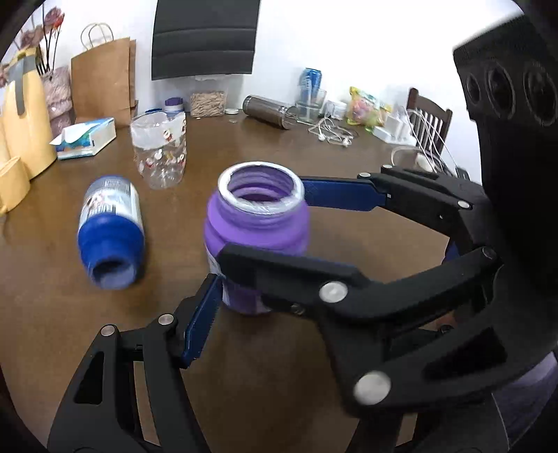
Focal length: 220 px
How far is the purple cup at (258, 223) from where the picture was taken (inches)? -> About 4.0 inches
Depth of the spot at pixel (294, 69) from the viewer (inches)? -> About 23.0 inches
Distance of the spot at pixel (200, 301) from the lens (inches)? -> About 3.4 inches
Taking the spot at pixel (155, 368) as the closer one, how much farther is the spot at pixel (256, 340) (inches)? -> About 3.9 inches
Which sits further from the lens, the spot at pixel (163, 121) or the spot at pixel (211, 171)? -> The spot at pixel (211, 171)
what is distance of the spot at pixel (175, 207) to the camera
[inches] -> About 9.7 inches
